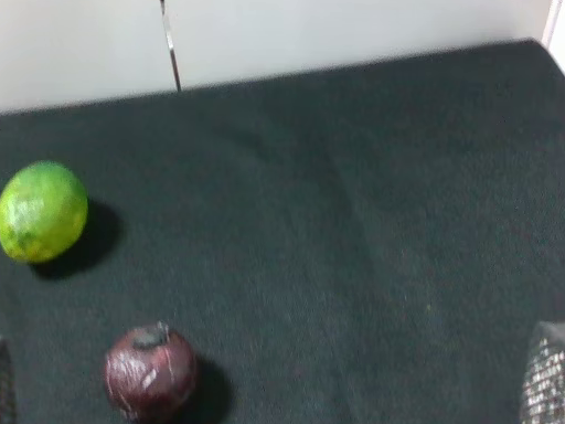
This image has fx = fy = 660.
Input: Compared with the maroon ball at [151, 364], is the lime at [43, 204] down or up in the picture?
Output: up
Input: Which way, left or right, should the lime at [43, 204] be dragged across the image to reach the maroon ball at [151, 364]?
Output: right
